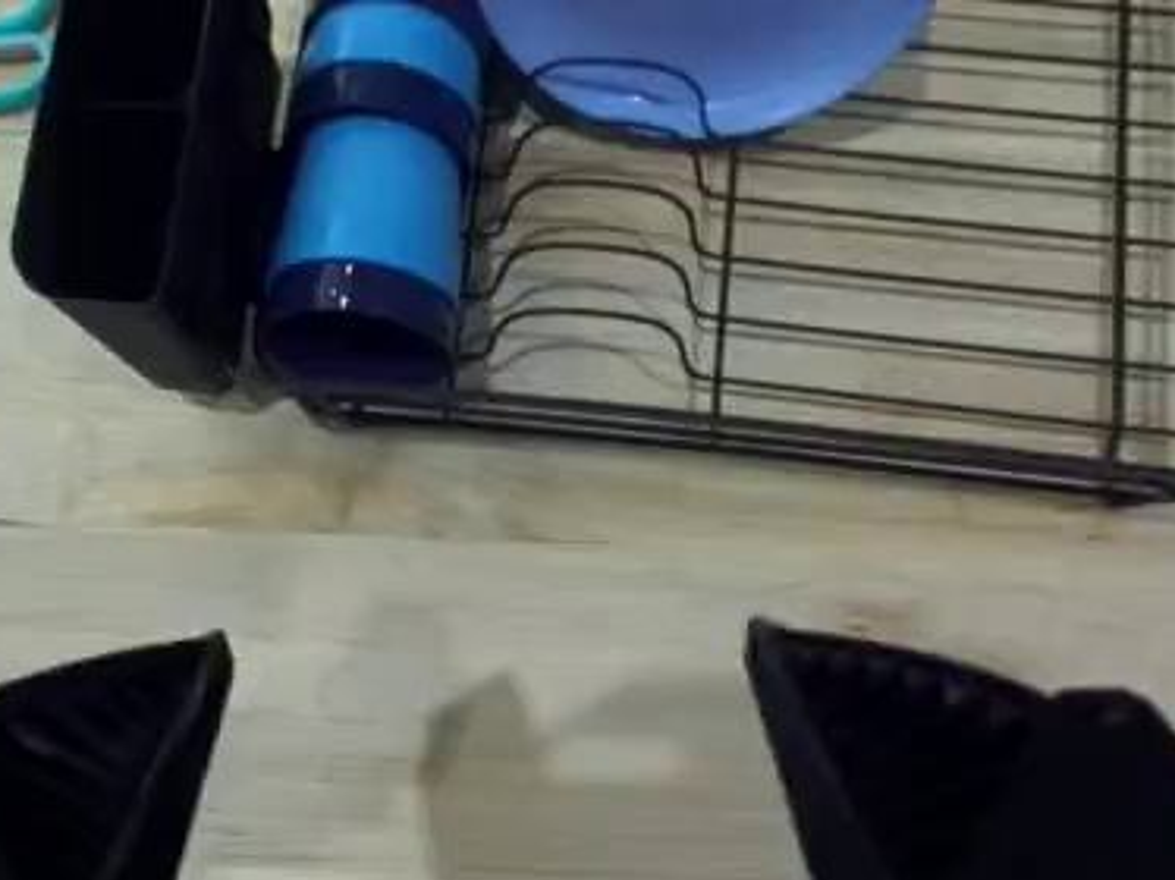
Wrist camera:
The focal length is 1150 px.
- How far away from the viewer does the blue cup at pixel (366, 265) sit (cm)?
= 40.5
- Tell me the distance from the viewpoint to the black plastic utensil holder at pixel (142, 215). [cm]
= 44.5
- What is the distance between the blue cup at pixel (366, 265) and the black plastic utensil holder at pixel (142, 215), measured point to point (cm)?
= 10.3
